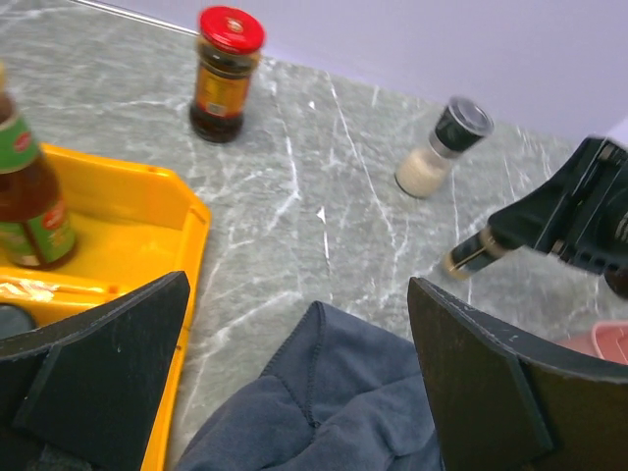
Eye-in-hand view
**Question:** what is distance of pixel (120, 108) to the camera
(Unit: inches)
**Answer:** 17.5 in, roughly.

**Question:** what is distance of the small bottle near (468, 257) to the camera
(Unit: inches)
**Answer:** 17.0 in, roughly.

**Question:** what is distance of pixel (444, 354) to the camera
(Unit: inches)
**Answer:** 4.3 in, roughly.

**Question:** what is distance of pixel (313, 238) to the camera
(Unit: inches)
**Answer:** 17.4 in, roughly.

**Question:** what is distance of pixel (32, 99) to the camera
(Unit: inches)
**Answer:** 16.2 in, roughly.

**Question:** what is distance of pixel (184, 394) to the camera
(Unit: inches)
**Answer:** 12.5 in, roughly.

